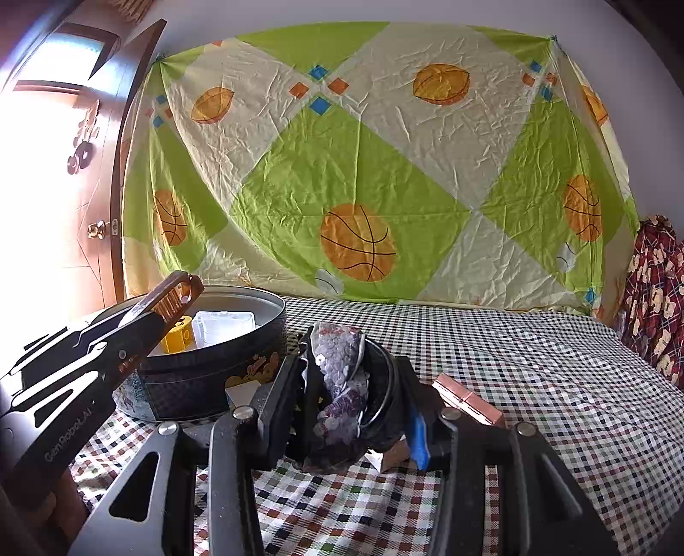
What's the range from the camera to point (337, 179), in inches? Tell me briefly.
Looks like 19.7 inches.
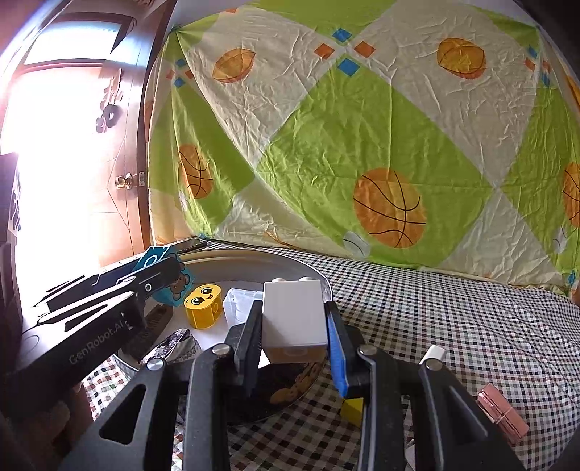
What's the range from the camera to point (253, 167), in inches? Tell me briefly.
Looks like 20.3 inches.
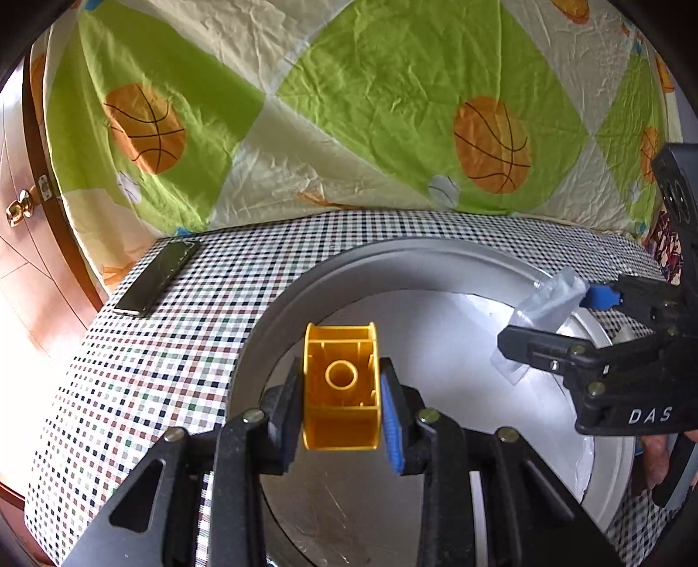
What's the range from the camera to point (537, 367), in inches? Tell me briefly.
Looks like 3.8 inches.
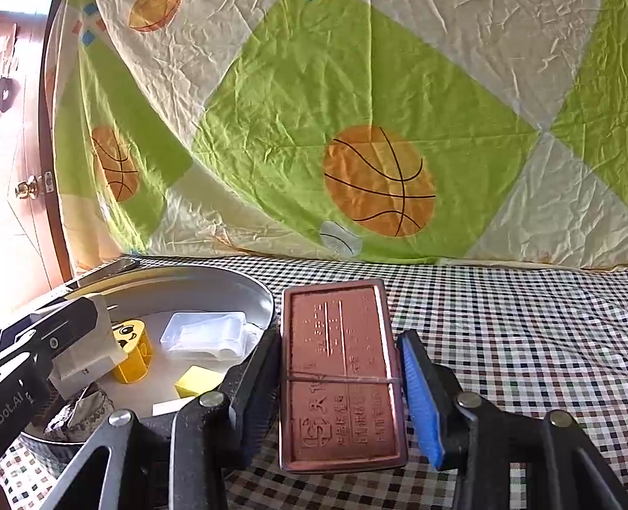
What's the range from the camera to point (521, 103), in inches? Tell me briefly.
Looks like 12.9 inches.
